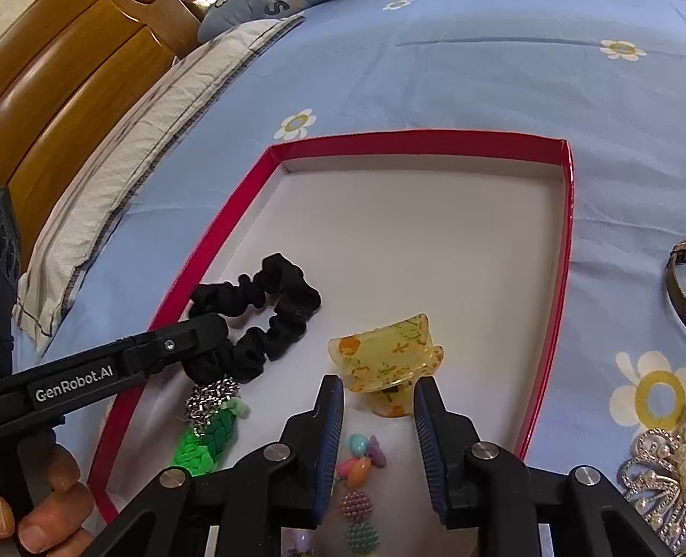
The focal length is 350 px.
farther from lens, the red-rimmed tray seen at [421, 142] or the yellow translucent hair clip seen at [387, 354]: the red-rimmed tray
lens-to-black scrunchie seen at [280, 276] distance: 18.4 cm
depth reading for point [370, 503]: 11.6 cm
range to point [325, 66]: 36.3 cm
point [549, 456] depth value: 9.9 cm
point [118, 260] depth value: 35.2 cm
